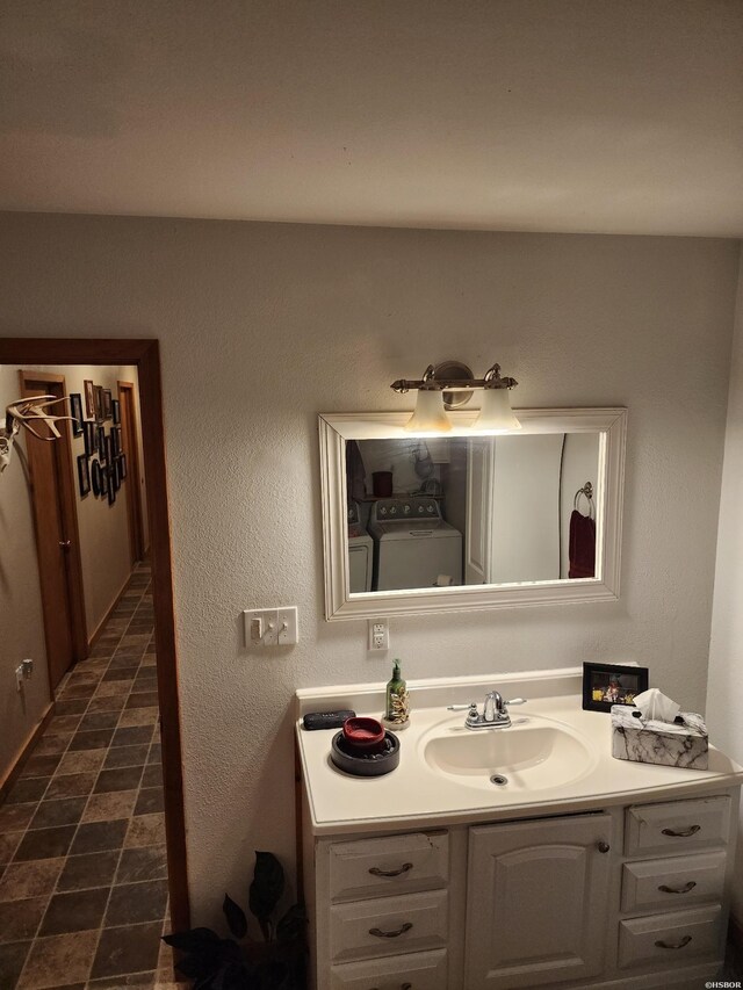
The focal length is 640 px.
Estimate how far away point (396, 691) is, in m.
2.08
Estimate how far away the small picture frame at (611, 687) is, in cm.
221.7
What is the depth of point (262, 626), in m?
2.07
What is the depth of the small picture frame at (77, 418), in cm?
462.1
